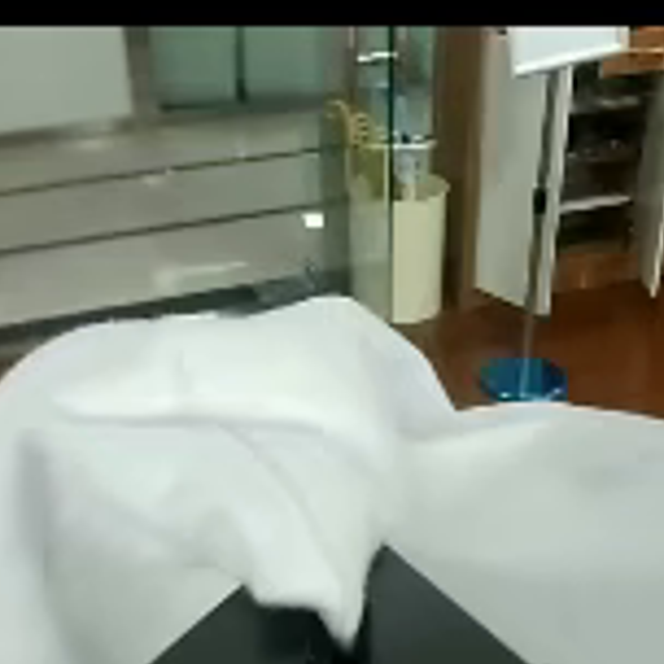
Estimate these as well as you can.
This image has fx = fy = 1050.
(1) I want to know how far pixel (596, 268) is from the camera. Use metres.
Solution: 3.28 m.
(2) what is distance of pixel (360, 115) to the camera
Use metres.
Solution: 2.96 m.
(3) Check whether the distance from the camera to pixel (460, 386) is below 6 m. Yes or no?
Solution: Yes.
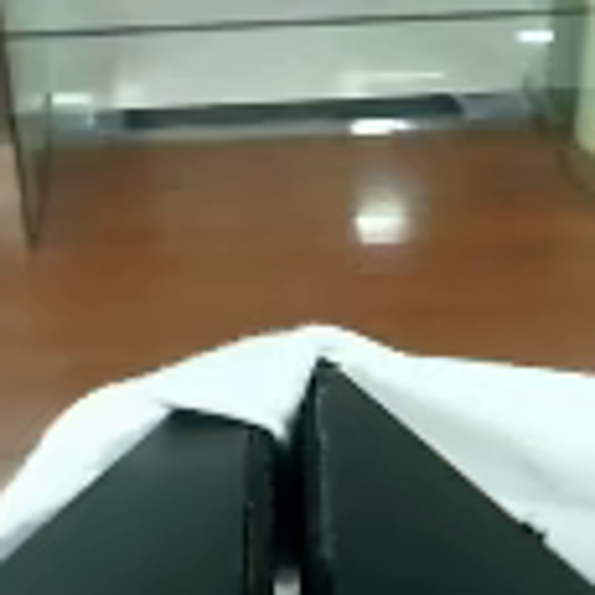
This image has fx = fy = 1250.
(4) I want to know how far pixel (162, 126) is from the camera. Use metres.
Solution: 3.11 m.
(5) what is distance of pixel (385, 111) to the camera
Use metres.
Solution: 3.15 m.
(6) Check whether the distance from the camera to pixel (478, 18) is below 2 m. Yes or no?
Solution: No.
